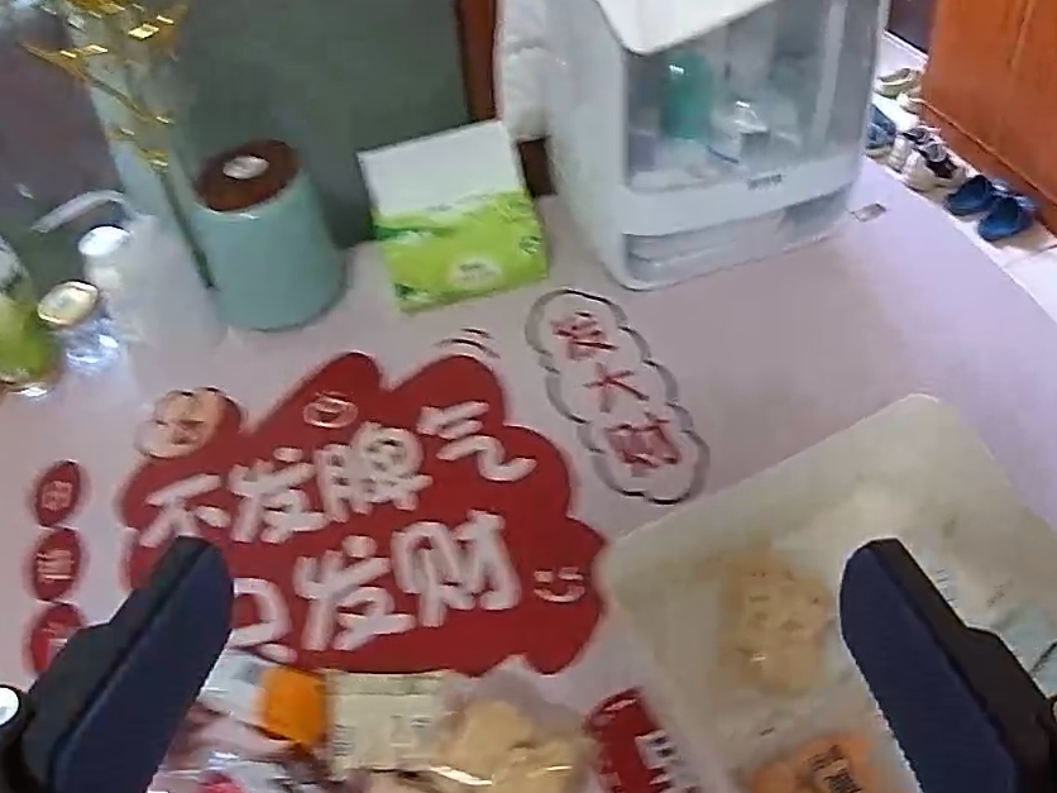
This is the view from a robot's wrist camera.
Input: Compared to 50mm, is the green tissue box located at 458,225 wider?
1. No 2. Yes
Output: 2
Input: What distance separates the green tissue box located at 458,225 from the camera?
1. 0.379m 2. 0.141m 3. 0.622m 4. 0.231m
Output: 3
